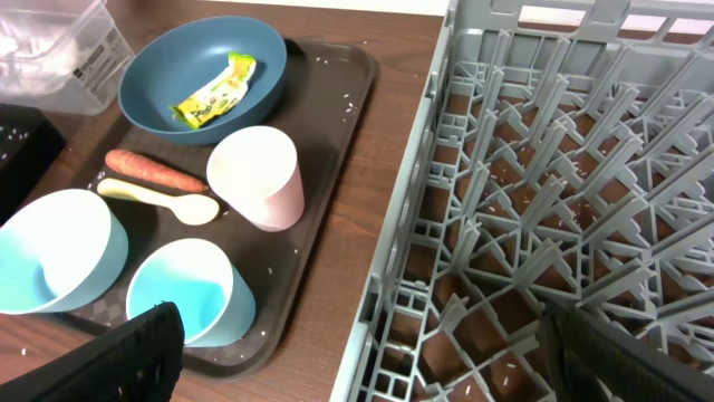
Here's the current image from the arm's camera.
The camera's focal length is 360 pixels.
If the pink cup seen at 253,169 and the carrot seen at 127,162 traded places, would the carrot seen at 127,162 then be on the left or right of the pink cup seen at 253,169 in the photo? right
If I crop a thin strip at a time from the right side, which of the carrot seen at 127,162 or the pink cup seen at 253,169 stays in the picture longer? the carrot
